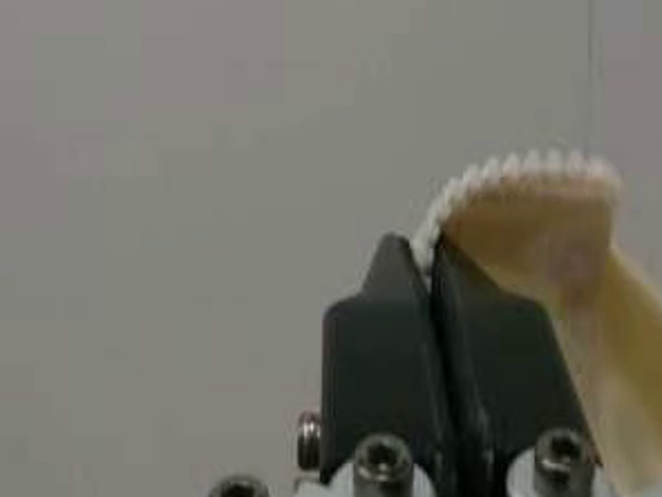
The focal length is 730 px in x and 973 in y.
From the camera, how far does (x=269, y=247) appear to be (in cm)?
60.6

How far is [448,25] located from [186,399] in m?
0.317

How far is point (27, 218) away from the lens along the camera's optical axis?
0.623m

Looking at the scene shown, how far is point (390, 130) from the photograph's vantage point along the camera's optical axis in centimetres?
58.9

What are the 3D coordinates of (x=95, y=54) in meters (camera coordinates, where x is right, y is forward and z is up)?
(-0.195, 0.610, 0.120)

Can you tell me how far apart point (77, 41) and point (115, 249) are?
0.133 m

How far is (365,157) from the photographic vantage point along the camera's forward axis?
59.3 centimetres

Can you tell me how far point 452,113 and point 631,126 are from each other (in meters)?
0.141

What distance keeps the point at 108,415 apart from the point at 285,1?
30.1cm

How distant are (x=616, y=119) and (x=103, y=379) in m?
0.452

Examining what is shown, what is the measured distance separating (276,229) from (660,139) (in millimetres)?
312

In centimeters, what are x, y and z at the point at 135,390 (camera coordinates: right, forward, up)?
(-16.7, 62.0, -9.1)

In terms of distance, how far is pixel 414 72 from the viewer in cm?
58.4

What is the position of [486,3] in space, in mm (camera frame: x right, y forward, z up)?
(124, 575, 145)

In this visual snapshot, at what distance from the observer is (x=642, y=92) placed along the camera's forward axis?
564 millimetres

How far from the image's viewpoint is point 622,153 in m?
0.568

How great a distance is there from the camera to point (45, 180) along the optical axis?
62.0 centimetres

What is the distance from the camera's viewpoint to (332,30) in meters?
0.589
